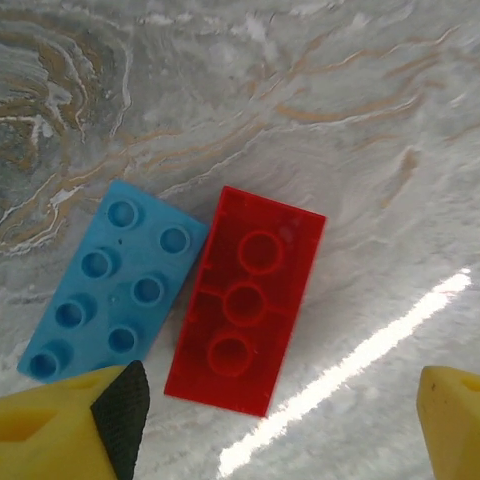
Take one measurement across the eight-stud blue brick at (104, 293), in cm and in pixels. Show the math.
True size ≈ 3.1 cm
Opposite edges: (64, 273), (162, 323)
Apparent size = sqrt((162 - 64)^2 + (323 - 273)^2) = 110 px
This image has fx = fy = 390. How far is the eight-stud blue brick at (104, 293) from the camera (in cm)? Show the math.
Depth = focal length * true size / apparent size = 390 * 3.1 / 110 = 11.0 cm
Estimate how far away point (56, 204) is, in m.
0.129
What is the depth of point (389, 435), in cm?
14.6
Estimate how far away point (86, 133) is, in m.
0.128
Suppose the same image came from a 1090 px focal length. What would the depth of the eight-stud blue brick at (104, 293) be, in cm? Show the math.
Depth = focal length * true size / apparent size = 1090 * 3.1 / 110 = 30.7 cm
